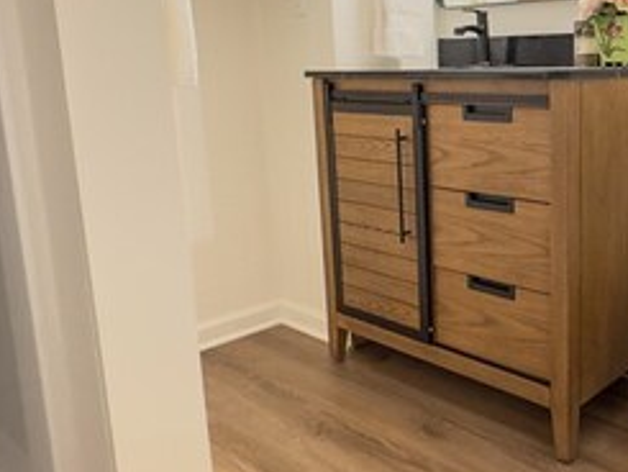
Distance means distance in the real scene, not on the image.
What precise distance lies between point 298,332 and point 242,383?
1.26ft

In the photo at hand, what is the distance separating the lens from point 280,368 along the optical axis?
7.02ft

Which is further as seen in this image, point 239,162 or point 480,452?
point 239,162

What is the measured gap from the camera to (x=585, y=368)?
4.65 feet

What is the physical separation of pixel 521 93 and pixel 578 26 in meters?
0.43

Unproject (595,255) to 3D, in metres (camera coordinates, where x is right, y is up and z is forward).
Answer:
(0.64, -0.05, 1.37)

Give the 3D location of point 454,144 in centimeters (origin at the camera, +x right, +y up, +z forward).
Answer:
(34, 22, 150)

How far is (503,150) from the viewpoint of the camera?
138cm

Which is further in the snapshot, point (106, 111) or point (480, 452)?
point (480, 452)

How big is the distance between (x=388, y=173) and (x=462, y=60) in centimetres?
58

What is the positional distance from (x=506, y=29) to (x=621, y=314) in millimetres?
975

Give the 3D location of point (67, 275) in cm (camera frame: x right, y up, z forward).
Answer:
(-34, -5, 113)

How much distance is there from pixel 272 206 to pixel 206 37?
0.62 metres

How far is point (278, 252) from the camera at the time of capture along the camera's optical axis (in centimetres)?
250

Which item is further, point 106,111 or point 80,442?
point 80,442

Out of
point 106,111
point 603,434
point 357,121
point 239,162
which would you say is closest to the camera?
point 106,111

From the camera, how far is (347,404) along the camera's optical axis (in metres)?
1.86

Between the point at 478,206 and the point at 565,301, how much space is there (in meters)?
0.31

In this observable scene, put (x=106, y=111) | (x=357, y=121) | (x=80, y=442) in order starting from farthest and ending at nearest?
(x=357, y=121) > (x=80, y=442) > (x=106, y=111)

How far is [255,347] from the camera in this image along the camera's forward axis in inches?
91.3

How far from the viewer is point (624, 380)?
1708 mm

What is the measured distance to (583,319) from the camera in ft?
4.51

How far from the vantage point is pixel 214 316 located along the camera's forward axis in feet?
7.84
